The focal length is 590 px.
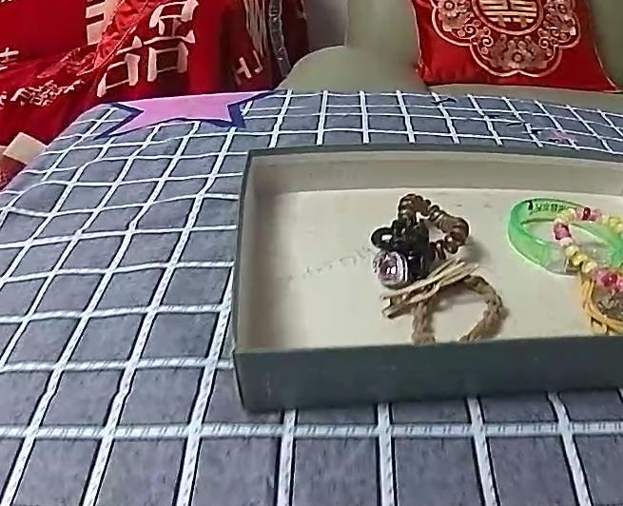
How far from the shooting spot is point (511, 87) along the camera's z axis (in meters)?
1.061

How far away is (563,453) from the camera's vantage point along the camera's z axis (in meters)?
0.215

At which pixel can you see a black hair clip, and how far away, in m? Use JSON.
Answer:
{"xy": [398, 243], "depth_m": 0.306}

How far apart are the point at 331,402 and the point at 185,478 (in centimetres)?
6.8

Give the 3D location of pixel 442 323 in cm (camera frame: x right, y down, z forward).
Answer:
(6.4, 3.4, 28.3)

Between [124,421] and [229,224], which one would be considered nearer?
[124,421]

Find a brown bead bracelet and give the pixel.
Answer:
(445, 224)

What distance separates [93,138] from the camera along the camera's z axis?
553mm

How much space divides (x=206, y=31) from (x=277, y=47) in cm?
12.7

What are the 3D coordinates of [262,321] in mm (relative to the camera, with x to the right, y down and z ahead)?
(-24, 33, 287)

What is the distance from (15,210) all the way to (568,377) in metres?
0.398

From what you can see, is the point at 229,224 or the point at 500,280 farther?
the point at 229,224

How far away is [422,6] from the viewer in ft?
3.677

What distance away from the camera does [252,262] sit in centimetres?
32.7

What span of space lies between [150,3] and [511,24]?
2.303 ft

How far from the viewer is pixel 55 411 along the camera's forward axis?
24.5 cm

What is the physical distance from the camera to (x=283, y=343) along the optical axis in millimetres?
275

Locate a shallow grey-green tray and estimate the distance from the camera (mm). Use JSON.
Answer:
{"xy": [488, 367], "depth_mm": 232}

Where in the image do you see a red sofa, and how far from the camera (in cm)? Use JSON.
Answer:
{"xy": [3, 25], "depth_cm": 146.2}

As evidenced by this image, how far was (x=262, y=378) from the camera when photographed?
22.9cm

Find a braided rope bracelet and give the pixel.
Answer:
(455, 310)

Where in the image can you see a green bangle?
[535, 229]

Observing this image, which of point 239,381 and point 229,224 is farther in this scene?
point 229,224
